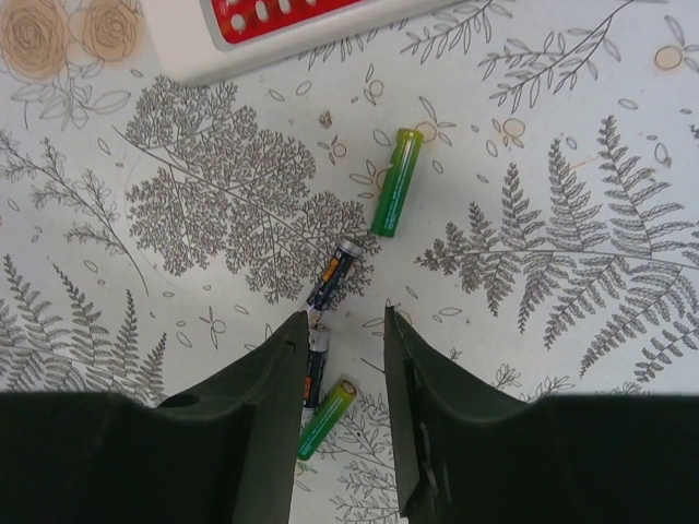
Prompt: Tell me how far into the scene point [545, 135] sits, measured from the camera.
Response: 0.163 m

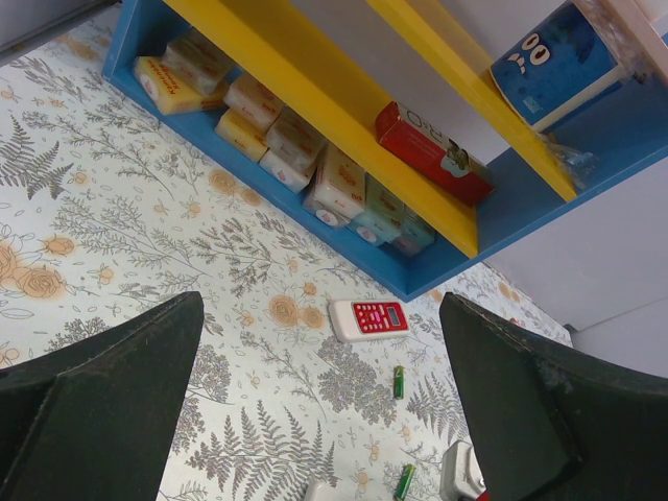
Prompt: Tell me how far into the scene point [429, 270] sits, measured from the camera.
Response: 0.605 m

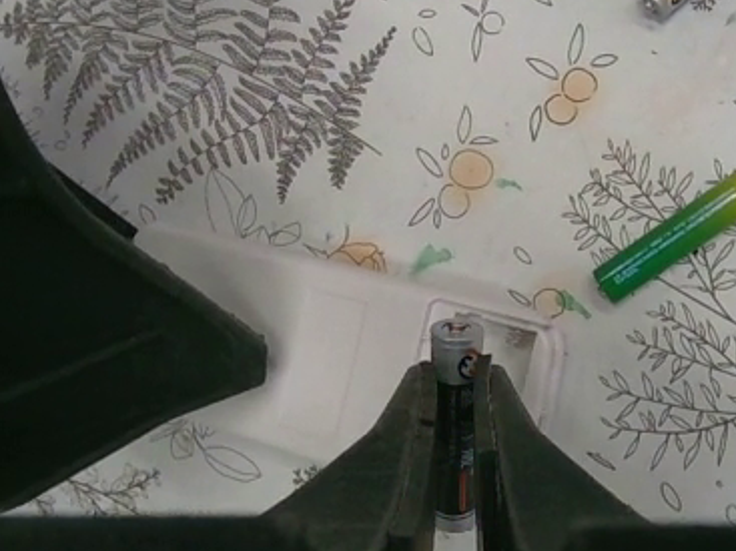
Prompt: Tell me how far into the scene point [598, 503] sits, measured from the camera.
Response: 0.081 m

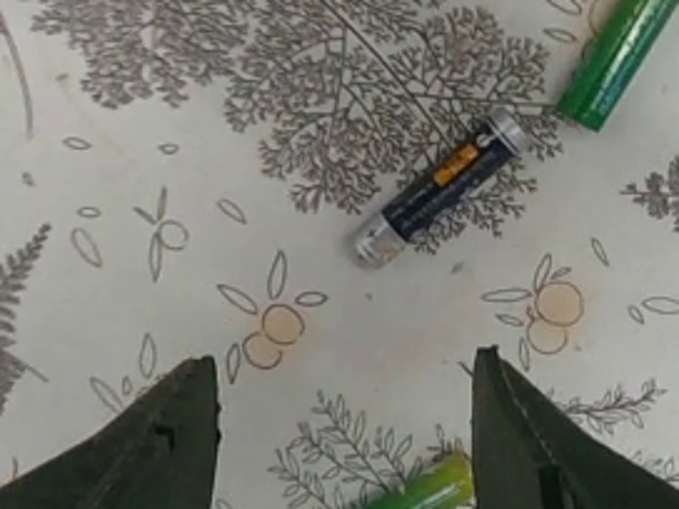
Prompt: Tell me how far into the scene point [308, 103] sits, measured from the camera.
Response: 0.209 m

